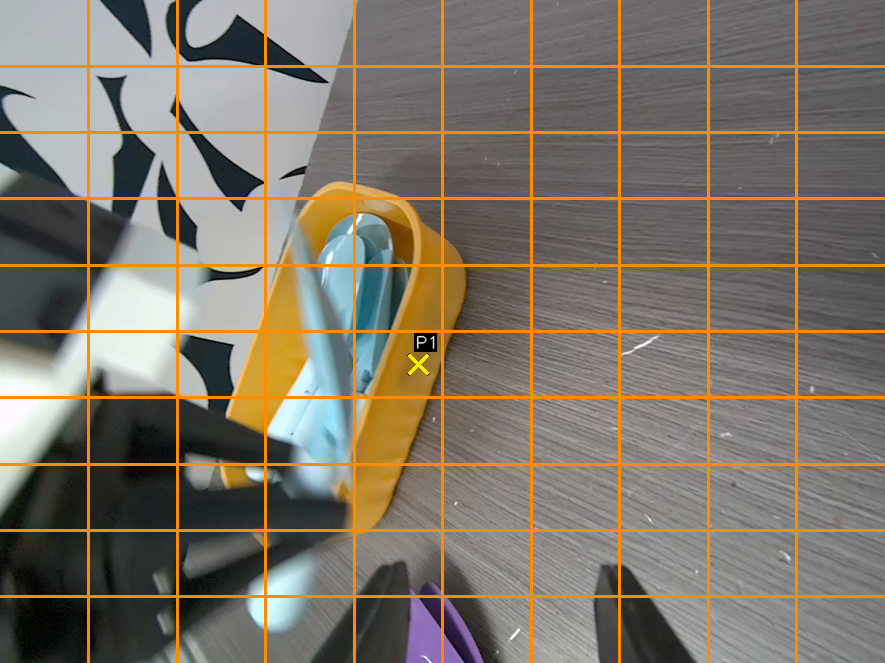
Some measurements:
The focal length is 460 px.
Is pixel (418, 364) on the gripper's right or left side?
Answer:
left
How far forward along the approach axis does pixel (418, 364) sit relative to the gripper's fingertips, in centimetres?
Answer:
20.9 centimeters
